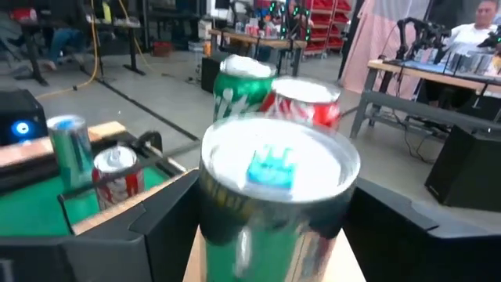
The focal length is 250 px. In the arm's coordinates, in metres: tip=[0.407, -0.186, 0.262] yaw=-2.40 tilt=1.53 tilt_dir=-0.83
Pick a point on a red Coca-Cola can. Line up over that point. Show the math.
Red Coca-Cola can: pixel (301, 99)
Going straight down, the gripper lands at: (273, 181)
Gap right in the picture ≈ 0.026 m
Gap up in the picture ≈ 0.086 m
Picture right, in the arm's axes = (cos(yaw), sin(yaw)) = (cos(-2.40), sin(-2.40)) = (-0.737, -0.675)
Picture up, in the arm's axes = (-sin(yaw), cos(yaw)) = (0.675, -0.737)
Move = gap right × picture right + gap up × picture up = 0.026 × (-0.737, -0.675) + 0.086 × (0.675, -0.737) = (0.039, -0.081) m
Goal = tip + move = (0.407, -0.186) + (0.039, -0.081) = (0.446, -0.267) m
Distance to move = √(0.039² + (-0.081)²) = 0.090 m
Lined up already (within 0.02 m)? 0.090 ≥ 0.02, so no
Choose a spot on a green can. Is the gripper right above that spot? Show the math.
Green can: pixel (246, 77)
Going straight down, the gripper lands at: (273, 181)
Gap right in the picture ≈ -0.015 m
Gap up in the picture ≈ 0.139 m
Picture right, in the arm's axes = (cos(yaw), sin(yaw)) = (cos(-2.40), sin(-2.40)) = (-0.737, -0.675)
Picture up, in the arm's axes = (-sin(yaw), cos(yaw)) = (0.675, -0.737)
Move = gap right × picture right + gap up × picture up = -0.015 × (-0.737, -0.675) + 0.139 × (0.675, -0.737) = (0.105, -0.092) m
Goal = tip + move = (0.407, -0.186) + (0.105, -0.092) = (0.512, -0.278) m
Distance to move = √(0.105² + (-0.092)²) = 0.140 m
Lined up (within 0.02 m)? 0.140 ≥ 0.02, so no
